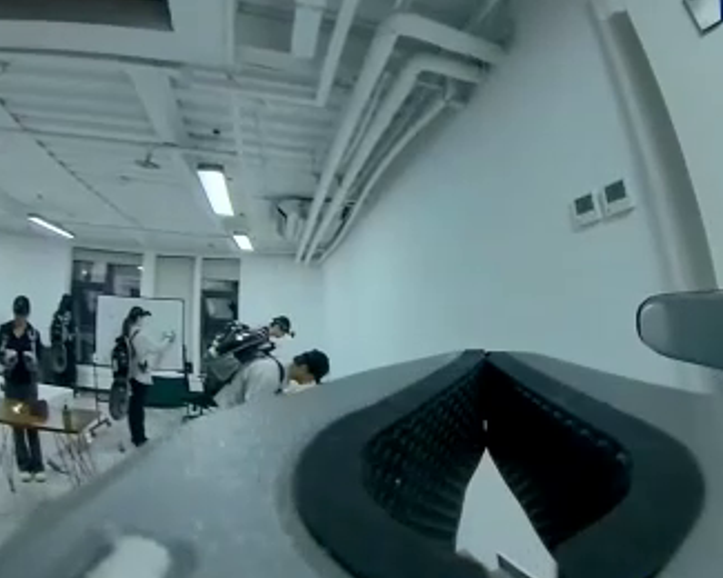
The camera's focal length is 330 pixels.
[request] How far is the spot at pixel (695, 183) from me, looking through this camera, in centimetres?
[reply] 39.4 cm, roughly.
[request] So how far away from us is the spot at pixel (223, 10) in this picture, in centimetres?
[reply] Estimated at 100.2 cm.
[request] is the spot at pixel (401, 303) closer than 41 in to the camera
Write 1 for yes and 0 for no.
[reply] 0
